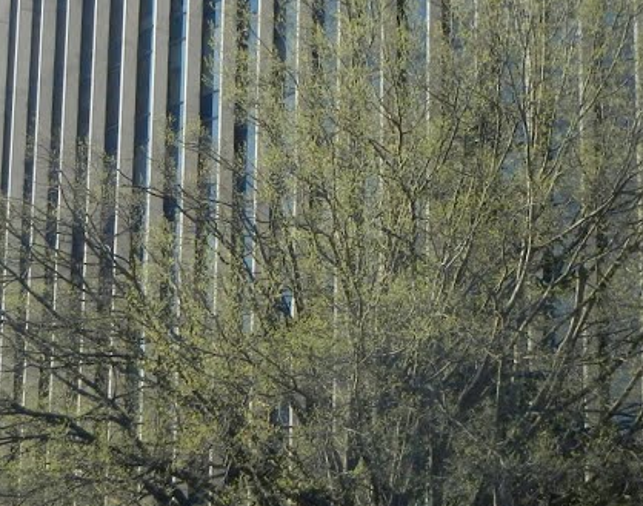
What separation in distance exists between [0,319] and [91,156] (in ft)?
15.8

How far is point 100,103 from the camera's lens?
5608 centimetres

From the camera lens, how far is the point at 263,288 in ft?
80.0

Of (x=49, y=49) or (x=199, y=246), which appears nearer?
(x=199, y=246)

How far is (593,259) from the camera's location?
24307mm

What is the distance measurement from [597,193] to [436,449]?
13.7 ft

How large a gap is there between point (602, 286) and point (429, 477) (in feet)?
13.1

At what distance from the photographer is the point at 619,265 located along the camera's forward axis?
78.4 ft

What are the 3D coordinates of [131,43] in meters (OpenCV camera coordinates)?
(-5.82, -6.41, 55.44)

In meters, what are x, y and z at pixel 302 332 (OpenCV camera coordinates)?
(-0.22, 0.93, 21.28)

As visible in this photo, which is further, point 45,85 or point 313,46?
point 45,85

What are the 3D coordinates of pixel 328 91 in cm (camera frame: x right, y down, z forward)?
(9, -218, 2444)

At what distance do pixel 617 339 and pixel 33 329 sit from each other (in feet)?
25.9

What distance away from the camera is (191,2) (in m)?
52.9

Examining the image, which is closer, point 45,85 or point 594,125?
point 594,125

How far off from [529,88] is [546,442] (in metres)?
4.58

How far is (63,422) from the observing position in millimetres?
23960

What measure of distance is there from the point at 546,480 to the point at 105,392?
19.6 ft

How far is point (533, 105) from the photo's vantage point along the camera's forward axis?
23.5 m

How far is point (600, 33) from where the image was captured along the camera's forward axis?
23920mm

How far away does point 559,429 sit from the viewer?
24064 mm
